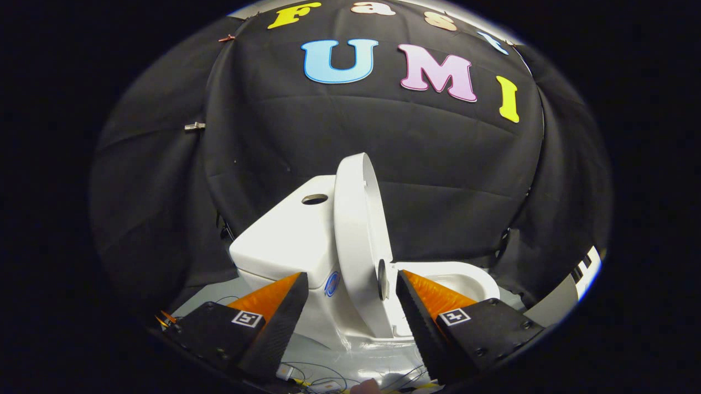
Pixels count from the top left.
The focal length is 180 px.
**Of the spot at (255, 143) and the spot at (496, 285), which one is farther from the camera?**
Between the spot at (496, 285) and the spot at (255, 143), the object deeper in the scene is the spot at (255, 143).

**The spot at (393, 251) or the black cloth wall at (448, 163), which one's closer?**
Checking the black cloth wall at (448, 163) against the spot at (393, 251), the one with less depth is the black cloth wall at (448, 163).

**how about the spot at (493, 203), is it farther than 10 inches from the camera
Write 1 for yes and 0 for no.**
1

**What's the depth to the spot at (209, 161)?**
The estimated depth of the spot at (209, 161) from the camera is 27.6 inches.

**Calculate the distance from the spot at (316, 82) to the black cloth wall at (448, 163).**
distance from the spot at (316, 82) to the black cloth wall at (448, 163) is roughly 27.2 inches

**What's the distance from my viewpoint to the spot at (387, 162)?**
The distance from the camera to the spot at (387, 162) is 28.3 inches.

**Please report the distance between the lens and the spot at (316, 82).**
Along the camera's viewing axis, the spot at (316, 82) is 23.3 inches out.

